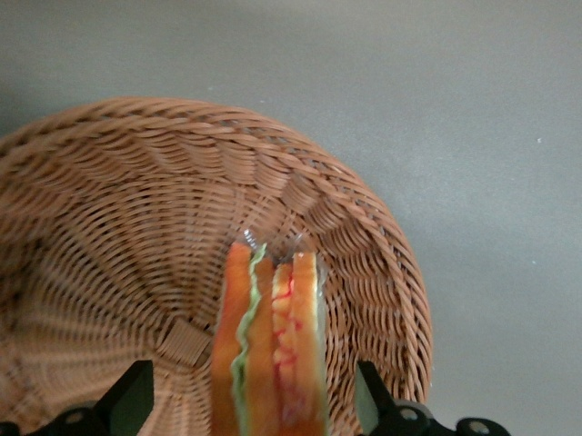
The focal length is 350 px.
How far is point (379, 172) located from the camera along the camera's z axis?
23.6 centimetres

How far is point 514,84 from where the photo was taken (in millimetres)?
236

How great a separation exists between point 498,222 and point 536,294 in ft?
0.215

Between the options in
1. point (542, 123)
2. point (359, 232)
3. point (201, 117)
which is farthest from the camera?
point (542, 123)

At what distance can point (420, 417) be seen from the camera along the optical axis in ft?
0.330

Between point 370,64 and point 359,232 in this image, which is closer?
point 359,232

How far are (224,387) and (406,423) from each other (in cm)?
8.4

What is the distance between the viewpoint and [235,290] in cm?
17.9

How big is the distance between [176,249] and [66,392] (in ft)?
0.402

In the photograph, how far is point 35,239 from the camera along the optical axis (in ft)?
0.678

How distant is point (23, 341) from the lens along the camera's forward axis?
220mm

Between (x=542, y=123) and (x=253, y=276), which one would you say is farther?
(x=542, y=123)

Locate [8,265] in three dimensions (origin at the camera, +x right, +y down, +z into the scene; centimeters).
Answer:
(-16.6, 2.5, 20.5)

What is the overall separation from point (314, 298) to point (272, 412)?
0.054m

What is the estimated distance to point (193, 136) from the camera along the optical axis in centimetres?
17.5

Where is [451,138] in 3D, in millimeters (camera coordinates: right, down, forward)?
(107, -57, 237)

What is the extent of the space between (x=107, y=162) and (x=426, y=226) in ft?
0.671

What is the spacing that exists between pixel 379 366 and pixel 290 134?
0.508 ft

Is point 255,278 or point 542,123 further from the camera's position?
point 542,123

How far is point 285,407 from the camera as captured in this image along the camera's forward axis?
147 mm

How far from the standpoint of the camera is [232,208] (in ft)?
0.711

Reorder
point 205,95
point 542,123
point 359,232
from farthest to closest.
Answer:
point 542,123
point 205,95
point 359,232

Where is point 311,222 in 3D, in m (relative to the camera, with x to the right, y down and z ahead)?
(0.011, 0.000, 0.221)
